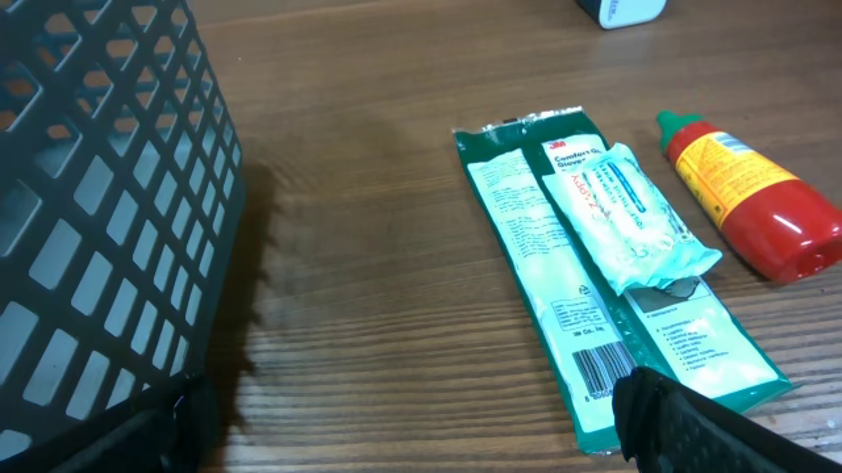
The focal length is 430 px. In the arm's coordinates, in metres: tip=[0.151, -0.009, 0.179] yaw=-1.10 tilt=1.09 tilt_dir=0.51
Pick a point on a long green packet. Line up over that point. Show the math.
Long green packet: pixel (667, 329)
Going straight down, the gripper lands: below the picture
Gap right in the picture ≈ 0.152 m
Gap up in the picture ≈ 0.090 m
Picture right, in the arm's axes = (cos(yaw), sin(yaw)) = (cos(-1.10), sin(-1.10)) = (0.454, -0.891)
Picture up, in the arm's axes = (-sin(yaw), cos(yaw)) = (0.891, 0.454)
Move = gap right * picture right + gap up * picture up = 0.152 * (0.454, -0.891) + 0.090 * (0.891, 0.454) = (0.149, -0.095) m
New position = tip + move = (0.151, -0.009) + (0.149, -0.095) = (0.300, -0.104) m
Distance to move = sqrt(0.149^2 + (-0.095)^2) = 0.177 m
Lined up already (within 0.02 m)? 0.177 >= 0.02, so no
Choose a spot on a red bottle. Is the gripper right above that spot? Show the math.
Red bottle: pixel (776, 218)
Going straight down, the gripper lands: below the picture
Gap right in the picture ≈ 0.227 m
Gap up in the picture ≈ 0.149 m
Picture right, in the arm's axes = (cos(yaw), sin(yaw)) = (cos(-1.10), sin(-1.10)) = (0.454, -0.891)
Picture up, in the arm's axes = (-sin(yaw), cos(yaw)) = (0.891, 0.454)
Move = gap right * picture right + gap up * picture up = 0.227 * (0.454, -0.891) + 0.149 * (0.891, 0.454) = (0.236, -0.135) m
New position = tip + move = (0.151, -0.009) + (0.236, -0.135) = (0.387, -0.144) m
Distance to move = sqrt(0.236^2 + (-0.135)^2) = 0.272 m
Lined up (within 0.02 m)? 0.272 >= 0.02, so no
